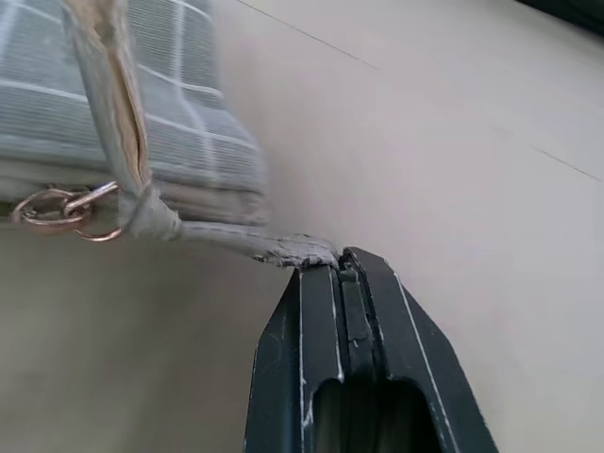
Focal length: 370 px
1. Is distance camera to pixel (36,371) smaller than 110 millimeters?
yes
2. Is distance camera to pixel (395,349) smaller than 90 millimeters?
yes
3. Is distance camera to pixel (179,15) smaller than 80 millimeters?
no
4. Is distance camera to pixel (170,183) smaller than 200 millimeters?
yes
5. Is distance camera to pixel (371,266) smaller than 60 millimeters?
no
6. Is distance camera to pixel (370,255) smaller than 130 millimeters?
yes
